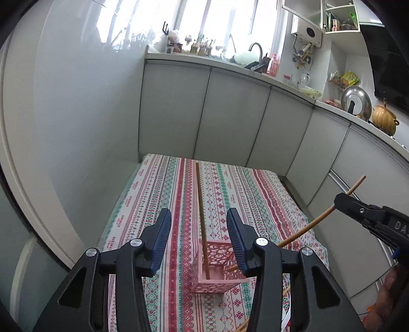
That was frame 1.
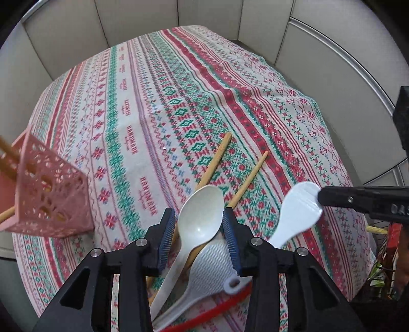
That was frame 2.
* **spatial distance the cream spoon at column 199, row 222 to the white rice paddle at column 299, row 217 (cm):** 10.0
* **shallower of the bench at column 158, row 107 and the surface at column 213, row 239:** surface at column 213, row 239
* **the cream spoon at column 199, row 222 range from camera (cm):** 13.1
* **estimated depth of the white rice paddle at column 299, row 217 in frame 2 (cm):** 13.0
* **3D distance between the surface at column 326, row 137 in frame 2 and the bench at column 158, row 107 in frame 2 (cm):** 25.1
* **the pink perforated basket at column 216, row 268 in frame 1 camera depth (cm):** 28.5
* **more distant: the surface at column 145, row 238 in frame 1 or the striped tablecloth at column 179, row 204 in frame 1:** striped tablecloth at column 179, row 204 in frame 1
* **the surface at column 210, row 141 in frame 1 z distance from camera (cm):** 105.1
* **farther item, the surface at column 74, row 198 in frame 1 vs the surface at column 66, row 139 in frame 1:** surface at column 74, row 198 in frame 1
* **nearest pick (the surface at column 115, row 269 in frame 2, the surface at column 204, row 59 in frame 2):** surface at column 115, row 269 in frame 2
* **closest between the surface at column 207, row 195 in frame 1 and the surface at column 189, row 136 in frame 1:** surface at column 207, row 195 in frame 1
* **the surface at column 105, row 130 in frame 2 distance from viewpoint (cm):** 17.9
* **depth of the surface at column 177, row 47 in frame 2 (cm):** 27.4
